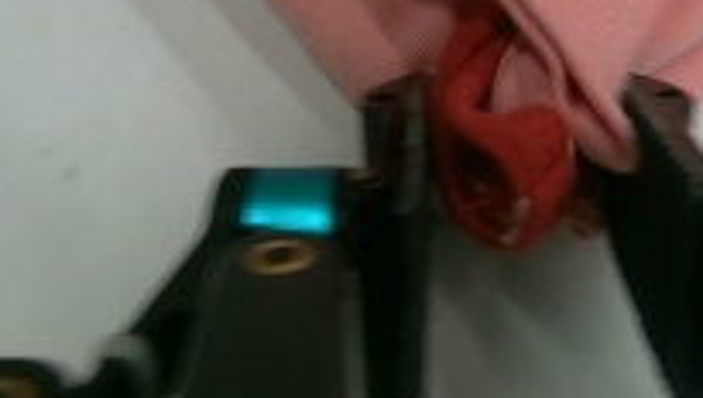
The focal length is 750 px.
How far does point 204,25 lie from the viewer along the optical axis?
12.5 centimetres

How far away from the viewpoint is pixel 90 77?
4.81 inches

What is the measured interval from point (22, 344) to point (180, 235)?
24 millimetres

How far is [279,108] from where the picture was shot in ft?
0.388

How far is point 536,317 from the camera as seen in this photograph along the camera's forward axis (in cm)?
10.4

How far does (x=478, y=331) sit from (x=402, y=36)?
0.043 m

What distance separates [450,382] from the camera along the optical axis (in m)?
0.101

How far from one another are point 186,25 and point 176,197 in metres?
0.031

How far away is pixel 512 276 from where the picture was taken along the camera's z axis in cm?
10.4

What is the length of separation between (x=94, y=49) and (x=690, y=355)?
0.100m

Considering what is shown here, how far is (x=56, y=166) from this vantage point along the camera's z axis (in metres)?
0.116

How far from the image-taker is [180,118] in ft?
0.389

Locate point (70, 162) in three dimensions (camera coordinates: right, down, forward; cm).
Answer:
(-4.1, -0.6, 11.6)

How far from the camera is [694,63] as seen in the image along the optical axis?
0.107 meters

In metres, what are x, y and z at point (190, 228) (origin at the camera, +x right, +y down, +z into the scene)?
(-0.023, 0.004, 0.111)

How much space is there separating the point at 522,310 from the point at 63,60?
82mm

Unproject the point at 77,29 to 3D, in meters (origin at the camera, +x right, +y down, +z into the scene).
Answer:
(-0.044, -0.028, 0.126)
